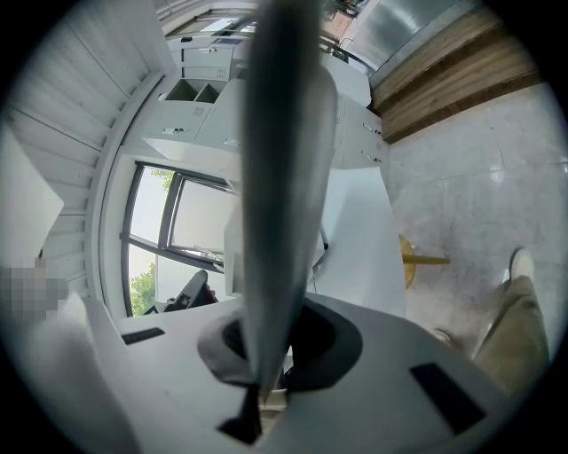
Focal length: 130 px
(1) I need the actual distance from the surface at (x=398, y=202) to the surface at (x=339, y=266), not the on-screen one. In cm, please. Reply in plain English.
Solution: I get 92.6cm.
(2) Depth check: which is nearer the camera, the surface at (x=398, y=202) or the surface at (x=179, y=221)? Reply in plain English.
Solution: Should be the surface at (x=398, y=202).
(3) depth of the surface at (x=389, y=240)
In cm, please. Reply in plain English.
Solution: Roughly 19.5cm.
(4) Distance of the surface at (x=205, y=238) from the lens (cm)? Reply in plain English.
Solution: That's 144.9cm.
